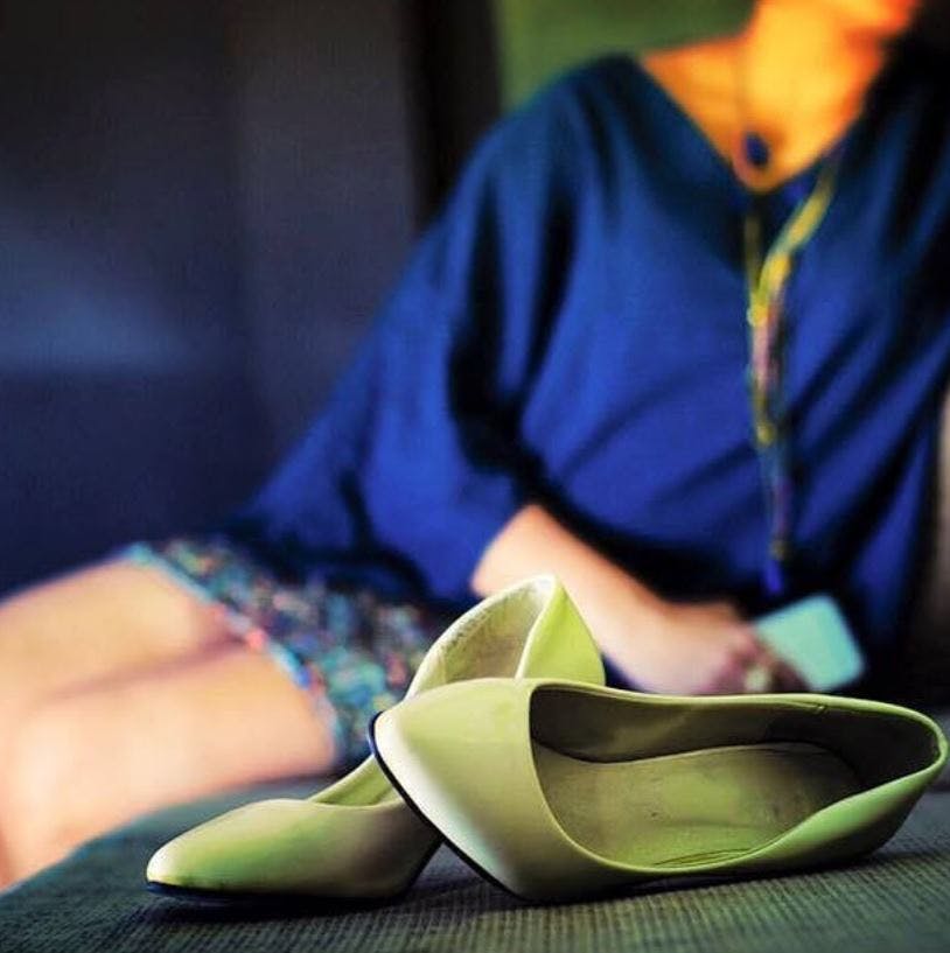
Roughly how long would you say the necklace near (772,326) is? 1.4 feet
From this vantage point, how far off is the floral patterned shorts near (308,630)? 5.3 feet
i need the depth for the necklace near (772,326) 5.5 feet
